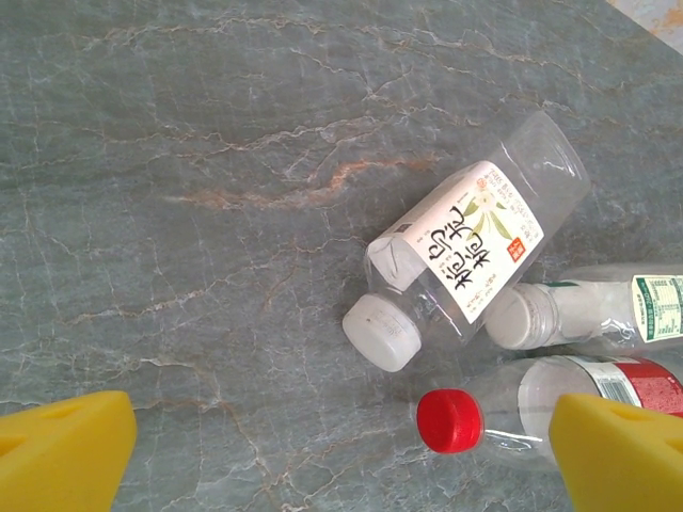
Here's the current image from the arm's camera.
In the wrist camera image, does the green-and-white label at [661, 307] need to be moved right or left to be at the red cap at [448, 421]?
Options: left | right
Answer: left
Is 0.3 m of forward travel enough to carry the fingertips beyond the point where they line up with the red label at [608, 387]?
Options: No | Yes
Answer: Yes
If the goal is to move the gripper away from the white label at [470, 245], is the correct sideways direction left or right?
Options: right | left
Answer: left
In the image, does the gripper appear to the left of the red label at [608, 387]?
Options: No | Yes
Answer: Yes
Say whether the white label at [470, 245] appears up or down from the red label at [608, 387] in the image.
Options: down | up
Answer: up
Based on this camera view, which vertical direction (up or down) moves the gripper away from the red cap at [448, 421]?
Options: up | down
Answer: up
